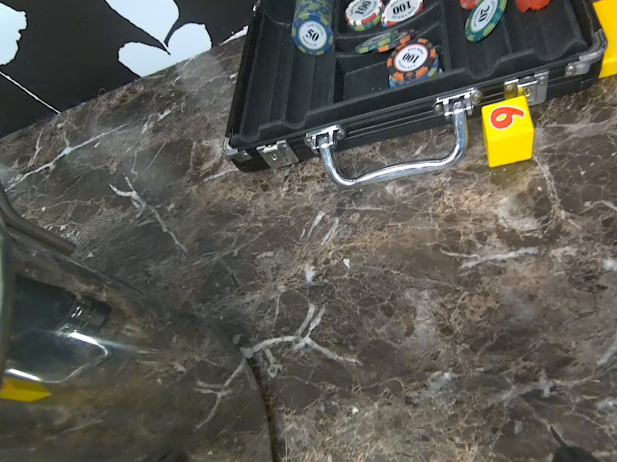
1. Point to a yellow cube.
column 507, row 129
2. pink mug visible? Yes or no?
No.
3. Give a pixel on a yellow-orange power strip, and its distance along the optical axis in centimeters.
No yellow-orange power strip in this image.
